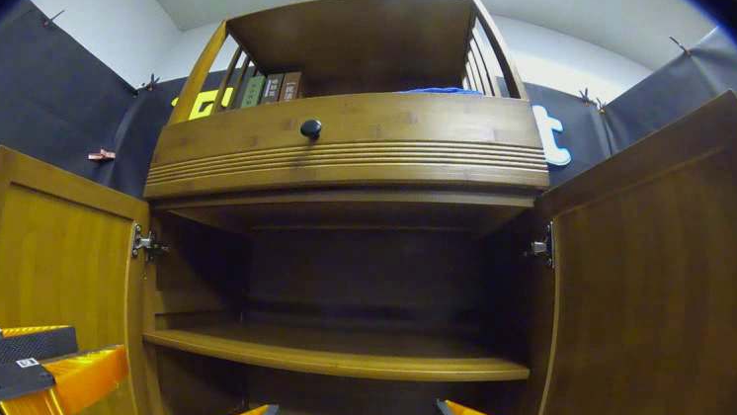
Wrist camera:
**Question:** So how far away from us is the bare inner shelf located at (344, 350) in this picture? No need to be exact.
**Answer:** around 41 cm

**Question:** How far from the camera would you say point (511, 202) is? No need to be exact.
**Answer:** around 35 cm

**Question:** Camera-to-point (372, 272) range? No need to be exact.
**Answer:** around 68 cm

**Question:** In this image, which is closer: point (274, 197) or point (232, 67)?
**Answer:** point (274, 197)

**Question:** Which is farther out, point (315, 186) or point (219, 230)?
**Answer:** point (219, 230)

